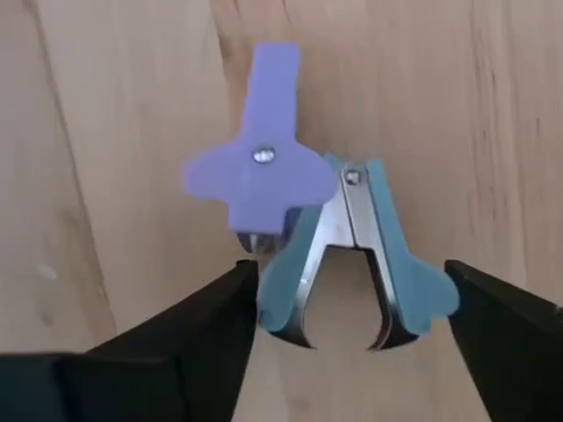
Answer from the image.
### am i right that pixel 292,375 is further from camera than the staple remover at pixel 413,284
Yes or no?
Yes

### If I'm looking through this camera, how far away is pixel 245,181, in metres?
Pixel 245,181 sits about 0.082m away.

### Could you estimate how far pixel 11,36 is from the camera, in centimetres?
I'd estimate 11.0cm.

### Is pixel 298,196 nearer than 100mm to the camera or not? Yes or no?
Yes

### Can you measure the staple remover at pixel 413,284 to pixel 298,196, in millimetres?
Roughly 41mm in a straight line.

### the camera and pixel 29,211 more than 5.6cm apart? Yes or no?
Yes

